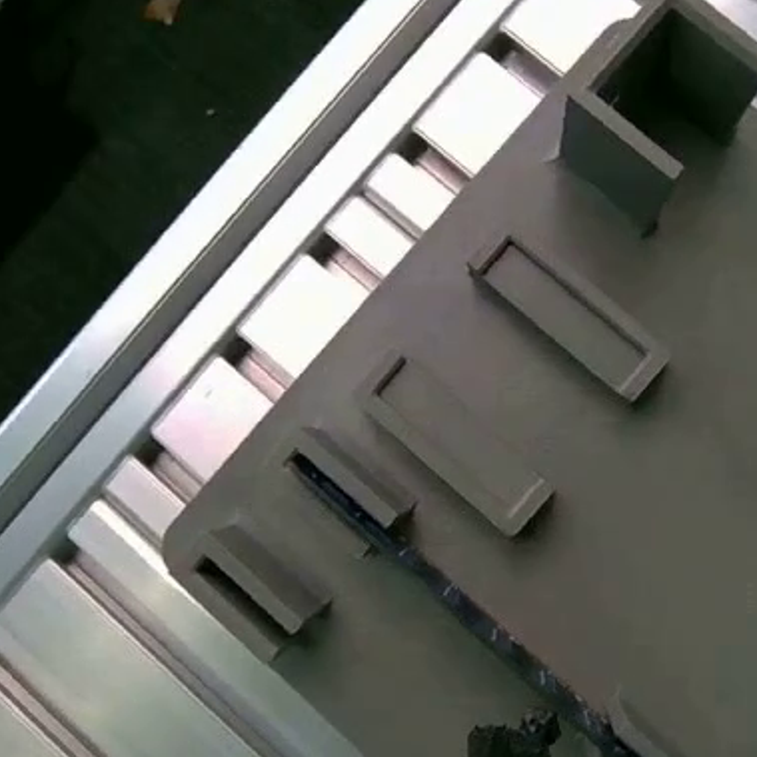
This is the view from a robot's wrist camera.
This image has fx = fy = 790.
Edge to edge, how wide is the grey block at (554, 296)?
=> Roughly 0.018 meters
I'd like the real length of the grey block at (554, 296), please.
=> Roughly 0.054 meters
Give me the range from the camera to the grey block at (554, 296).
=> Roughly 0.212 meters
